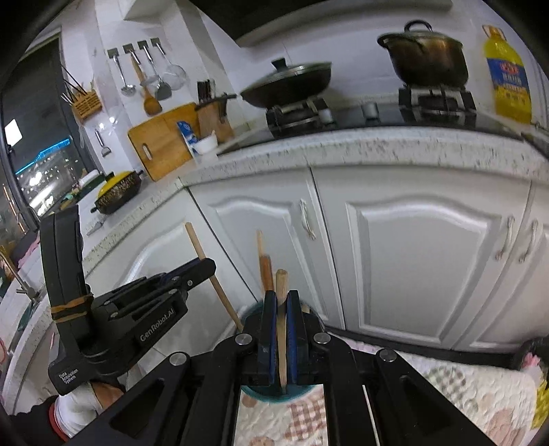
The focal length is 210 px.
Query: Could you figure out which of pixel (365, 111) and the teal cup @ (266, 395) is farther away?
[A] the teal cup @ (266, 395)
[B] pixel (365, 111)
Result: [B] pixel (365, 111)
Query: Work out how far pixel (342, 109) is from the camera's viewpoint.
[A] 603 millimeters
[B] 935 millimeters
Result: [A] 603 millimeters
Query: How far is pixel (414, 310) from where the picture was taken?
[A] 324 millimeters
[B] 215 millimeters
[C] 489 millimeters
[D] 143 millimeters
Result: [C] 489 millimeters
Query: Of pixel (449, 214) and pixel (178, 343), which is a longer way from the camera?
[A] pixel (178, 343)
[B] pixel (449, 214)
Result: [A] pixel (178, 343)
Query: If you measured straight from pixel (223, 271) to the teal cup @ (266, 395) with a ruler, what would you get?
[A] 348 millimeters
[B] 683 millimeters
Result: [B] 683 millimeters
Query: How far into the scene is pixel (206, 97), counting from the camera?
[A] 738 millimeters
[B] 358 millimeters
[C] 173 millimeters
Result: [A] 738 millimeters
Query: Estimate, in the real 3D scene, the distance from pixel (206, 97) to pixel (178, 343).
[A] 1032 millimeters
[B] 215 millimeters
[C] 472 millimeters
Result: [A] 1032 millimeters
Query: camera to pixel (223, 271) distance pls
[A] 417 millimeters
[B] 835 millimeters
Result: [B] 835 millimeters
